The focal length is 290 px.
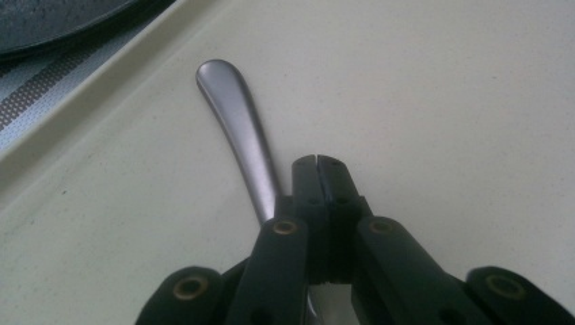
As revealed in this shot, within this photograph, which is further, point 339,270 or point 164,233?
point 164,233

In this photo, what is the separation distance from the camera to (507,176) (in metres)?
0.122

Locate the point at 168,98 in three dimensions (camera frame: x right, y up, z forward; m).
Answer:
(-0.050, 0.027, 0.126)

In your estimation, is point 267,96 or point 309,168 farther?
point 267,96

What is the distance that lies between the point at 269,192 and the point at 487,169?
3.64 inches

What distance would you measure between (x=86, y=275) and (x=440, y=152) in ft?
0.476

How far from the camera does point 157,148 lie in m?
0.119

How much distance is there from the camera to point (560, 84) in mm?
138

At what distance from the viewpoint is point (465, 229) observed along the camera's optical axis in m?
0.114

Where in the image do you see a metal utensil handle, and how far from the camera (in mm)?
(239, 136), 120 mm

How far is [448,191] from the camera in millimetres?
119

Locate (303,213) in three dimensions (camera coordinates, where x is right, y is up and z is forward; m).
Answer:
(0.004, -0.013, 0.076)

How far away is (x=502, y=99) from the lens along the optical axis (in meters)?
0.134

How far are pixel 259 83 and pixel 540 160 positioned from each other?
0.126m

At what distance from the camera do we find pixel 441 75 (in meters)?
0.137

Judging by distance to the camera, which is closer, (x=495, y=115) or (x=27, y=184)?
(x=27, y=184)

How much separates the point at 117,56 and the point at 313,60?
0.274 feet

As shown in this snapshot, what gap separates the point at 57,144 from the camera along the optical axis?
0.115m
